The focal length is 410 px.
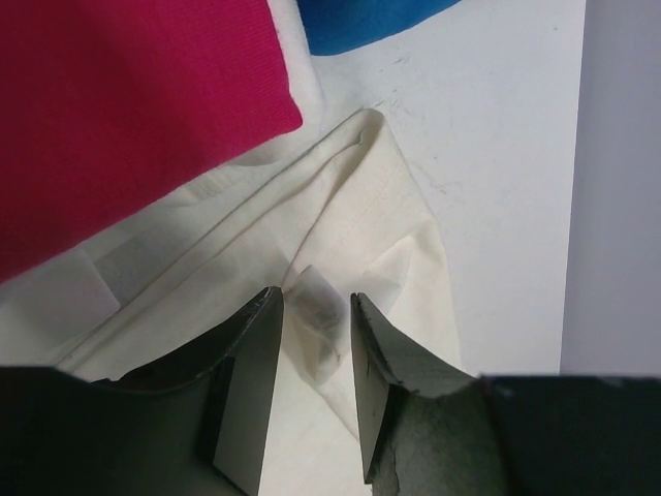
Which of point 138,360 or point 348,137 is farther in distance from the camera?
point 348,137

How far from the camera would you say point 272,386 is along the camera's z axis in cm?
13.0

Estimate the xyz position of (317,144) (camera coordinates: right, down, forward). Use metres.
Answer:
(-0.004, -0.045, 0.167)

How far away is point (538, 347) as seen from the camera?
1.730 ft

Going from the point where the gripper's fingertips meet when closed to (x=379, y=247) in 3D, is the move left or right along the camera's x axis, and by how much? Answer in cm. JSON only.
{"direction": "right", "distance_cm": 3.0}

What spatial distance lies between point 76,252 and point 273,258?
0.08 meters

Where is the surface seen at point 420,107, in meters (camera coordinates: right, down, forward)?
(0.048, -0.074, 0.209)

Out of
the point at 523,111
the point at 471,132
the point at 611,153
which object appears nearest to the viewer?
the point at 471,132

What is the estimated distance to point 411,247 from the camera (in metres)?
0.22

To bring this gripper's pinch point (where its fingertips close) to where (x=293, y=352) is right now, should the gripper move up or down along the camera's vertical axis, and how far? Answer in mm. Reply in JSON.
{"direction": "down", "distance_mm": 30}

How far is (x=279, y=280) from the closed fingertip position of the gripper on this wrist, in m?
0.03

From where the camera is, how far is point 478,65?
0.23 metres

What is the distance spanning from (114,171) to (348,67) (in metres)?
0.13

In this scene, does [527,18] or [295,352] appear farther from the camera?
[527,18]

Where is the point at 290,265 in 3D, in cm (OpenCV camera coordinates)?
(-1.6, 0.5, 17.3)

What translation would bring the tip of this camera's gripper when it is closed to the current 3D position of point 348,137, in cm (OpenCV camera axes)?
(1.4, -6.7, 2.8)

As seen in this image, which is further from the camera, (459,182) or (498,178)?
(498,178)

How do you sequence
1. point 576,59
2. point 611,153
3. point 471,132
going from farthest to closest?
point 611,153
point 576,59
point 471,132

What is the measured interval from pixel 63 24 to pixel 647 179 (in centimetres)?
48.3

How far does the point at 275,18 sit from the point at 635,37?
36.6cm

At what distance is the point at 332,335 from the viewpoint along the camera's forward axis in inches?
7.02

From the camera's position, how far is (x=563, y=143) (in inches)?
14.53

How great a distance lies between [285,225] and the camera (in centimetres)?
16.6

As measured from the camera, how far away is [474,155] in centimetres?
26.2

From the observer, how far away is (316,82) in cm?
10.5

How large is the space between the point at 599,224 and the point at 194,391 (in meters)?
0.52

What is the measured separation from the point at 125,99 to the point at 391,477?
0.07 m
